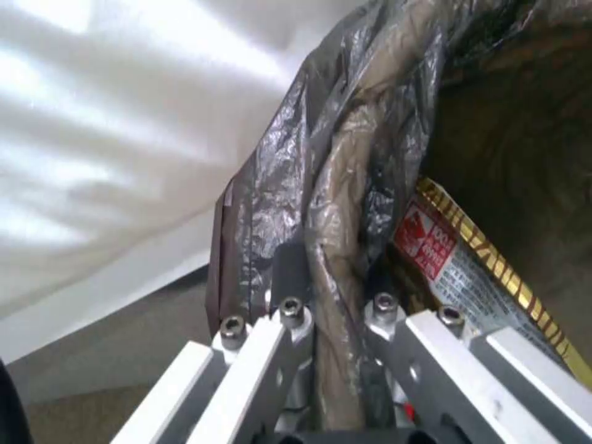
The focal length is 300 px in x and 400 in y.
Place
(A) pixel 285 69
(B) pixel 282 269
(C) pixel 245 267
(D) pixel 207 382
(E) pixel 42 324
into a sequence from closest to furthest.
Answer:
(D) pixel 207 382, (B) pixel 282 269, (C) pixel 245 267, (A) pixel 285 69, (E) pixel 42 324

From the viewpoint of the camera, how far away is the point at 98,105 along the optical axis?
6.20 inches

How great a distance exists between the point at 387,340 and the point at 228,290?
81mm

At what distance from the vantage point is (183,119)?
0.589 feet

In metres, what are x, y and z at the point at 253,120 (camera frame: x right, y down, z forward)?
(-0.027, -0.051, 0.196)

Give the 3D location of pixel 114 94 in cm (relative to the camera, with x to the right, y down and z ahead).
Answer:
(-9.5, -5.1, 15.7)

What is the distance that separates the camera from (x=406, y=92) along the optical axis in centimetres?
11.4

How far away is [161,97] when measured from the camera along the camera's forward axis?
168 mm

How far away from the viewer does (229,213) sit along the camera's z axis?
157mm

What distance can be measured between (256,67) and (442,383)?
6.16 inches

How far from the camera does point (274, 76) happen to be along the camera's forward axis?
185 millimetres

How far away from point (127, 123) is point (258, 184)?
3.29 inches

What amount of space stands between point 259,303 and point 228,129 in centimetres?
9.7

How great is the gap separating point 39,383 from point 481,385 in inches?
23.40

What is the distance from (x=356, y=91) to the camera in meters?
0.108

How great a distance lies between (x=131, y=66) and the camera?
6.07 inches

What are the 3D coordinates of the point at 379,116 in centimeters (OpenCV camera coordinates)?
(3.1, -3.0, 11.0)

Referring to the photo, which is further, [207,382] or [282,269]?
[282,269]

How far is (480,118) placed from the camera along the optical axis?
0.595 ft

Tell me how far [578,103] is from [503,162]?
0.042 m

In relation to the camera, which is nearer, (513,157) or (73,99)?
(73,99)

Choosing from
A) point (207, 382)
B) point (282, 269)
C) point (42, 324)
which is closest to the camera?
point (207, 382)

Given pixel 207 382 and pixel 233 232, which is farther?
pixel 233 232
